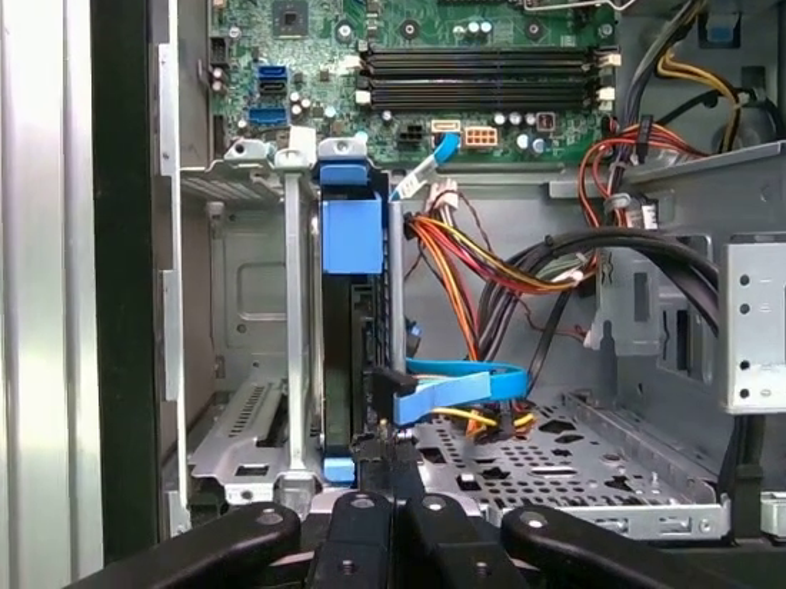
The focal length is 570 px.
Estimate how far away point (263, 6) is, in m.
0.347
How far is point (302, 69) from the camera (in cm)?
34.7
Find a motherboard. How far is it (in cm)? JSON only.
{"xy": [373, 17], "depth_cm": 34.7}
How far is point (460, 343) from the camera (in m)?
0.364
